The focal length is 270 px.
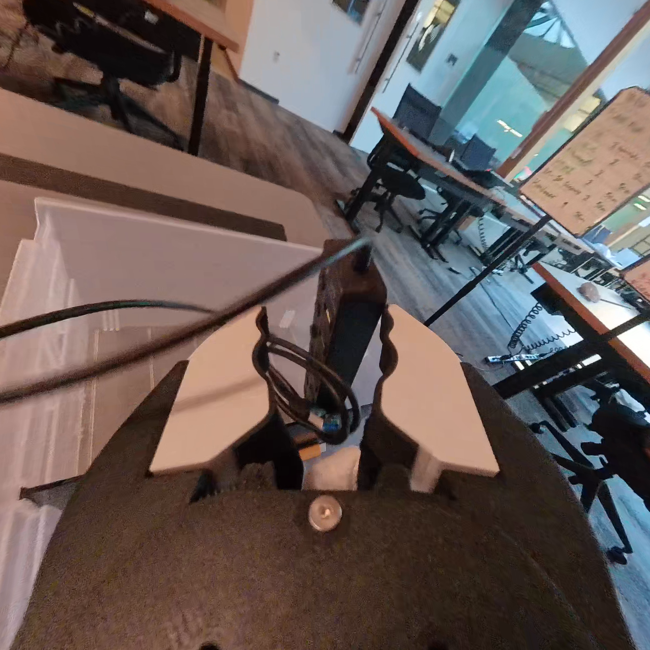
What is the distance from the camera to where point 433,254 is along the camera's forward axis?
2.901m

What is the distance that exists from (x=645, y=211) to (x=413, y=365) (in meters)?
6.802

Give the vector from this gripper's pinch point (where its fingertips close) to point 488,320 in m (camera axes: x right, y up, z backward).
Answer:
(1.517, 0.031, -2.392)

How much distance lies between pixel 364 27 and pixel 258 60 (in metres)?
1.398

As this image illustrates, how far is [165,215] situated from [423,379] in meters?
0.371

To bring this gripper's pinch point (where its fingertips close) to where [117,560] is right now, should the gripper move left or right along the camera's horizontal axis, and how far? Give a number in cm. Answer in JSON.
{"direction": "left", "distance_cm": 3.5}

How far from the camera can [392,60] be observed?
360.6cm

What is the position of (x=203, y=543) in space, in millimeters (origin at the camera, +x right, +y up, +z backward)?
(-20, -37, -46)

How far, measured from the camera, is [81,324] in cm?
19.8

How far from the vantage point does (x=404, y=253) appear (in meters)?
2.616

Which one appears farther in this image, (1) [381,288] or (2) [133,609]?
(1) [381,288]

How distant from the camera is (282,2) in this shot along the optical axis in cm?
308.1

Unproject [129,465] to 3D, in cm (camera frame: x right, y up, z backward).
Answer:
(-4.4, -3.1, -6.1)

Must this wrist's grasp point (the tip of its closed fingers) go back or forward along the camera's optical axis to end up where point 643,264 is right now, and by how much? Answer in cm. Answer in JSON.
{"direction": "forward", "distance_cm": 58.3}

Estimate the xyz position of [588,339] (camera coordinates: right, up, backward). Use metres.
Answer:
(0.983, -0.052, -1.017)

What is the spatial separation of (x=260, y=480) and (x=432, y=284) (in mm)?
2632

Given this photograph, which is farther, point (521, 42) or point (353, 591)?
point (521, 42)

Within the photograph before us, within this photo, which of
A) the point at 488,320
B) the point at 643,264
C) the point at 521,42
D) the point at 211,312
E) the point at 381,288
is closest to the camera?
the point at 381,288

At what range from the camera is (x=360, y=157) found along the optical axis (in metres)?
4.172

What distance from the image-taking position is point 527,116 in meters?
4.399

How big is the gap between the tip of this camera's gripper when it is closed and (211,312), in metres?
0.148

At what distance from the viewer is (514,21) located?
3.656 meters

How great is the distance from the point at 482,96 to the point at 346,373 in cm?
564.7

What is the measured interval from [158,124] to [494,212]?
279.5cm

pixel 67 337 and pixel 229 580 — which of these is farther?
pixel 67 337

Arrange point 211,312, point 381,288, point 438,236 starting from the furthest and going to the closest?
point 438,236 → point 211,312 → point 381,288

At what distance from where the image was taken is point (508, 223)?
8.954 ft
